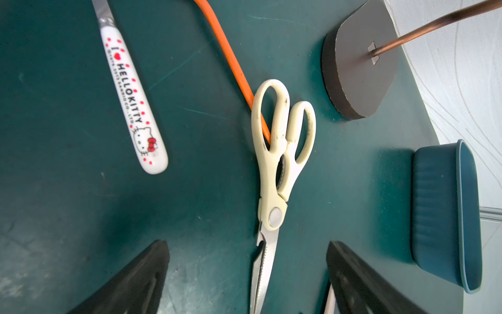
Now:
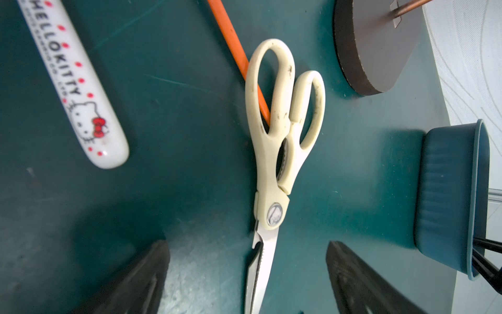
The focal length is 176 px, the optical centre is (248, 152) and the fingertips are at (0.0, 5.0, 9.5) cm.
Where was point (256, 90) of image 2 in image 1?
[259, 117]
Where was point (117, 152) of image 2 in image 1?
[161, 162]
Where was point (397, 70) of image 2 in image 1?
[378, 99]
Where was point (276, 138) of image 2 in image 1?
[275, 154]
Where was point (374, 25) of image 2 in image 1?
[355, 63]
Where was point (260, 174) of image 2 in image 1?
[262, 183]
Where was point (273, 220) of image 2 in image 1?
[274, 222]
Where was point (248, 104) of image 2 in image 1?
[253, 127]
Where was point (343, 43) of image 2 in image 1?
[329, 78]
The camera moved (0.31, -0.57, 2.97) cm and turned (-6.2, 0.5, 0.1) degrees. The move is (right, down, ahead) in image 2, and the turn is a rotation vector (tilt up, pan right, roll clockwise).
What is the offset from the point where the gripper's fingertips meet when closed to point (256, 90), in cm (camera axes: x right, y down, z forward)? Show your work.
Match in image 1: (259, 117)
Lens distortion: small
Corrected for the turn = (259, 117) rotated by (6.2, -0.5, -0.1) degrees = (258, 97)
Shift in y = 97 - 90 = 7 px, too small to triangulate
Depth ≈ 10.7 cm
Right of the camera ≈ 0.5 cm
Down from the camera ≈ -3.5 cm
From the fingertips = (right, down, depth) - fingertips = (0.5, -3.5, 10.7) - (0.0, 5.0, 9.5) = (0.5, -8.5, 1.2) cm
Between the fingers? no
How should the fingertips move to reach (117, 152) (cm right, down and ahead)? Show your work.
Match in image 1: (161, 162)
Lens distortion: small
Corrected for the turn = (161, 162) rotated by (6.2, -0.5, -0.1) degrees = (159, 143)
Shift in x = 159 - 117 = 42 px
Pixels from centre = 159 - 248 = -89 px
Depth = (focal length × move right - pixels from centre × move ahead) / shift = (176 × 0.31 - (-89) × 2.97) / 42 = (54.56 - (-264.33)) / 42 = 318.89 / 42 = 7.6 cm
Right of the camera = (x - centre x) × depth / focal length = (117 - 248) × 7.6 / 176 = -5.7 cm
Down from the camera = (y - centre y) × depth / focal length = (152 - 152) × 7.6 / 176 = 0.0 cm
From the fingertips = (right, down, depth) - fingertips = (-5.7, 0.0, 7.6) - (0.0, 5.0, 9.5) = (-5.7, -5.0, -1.9) cm
Between the fingers? no
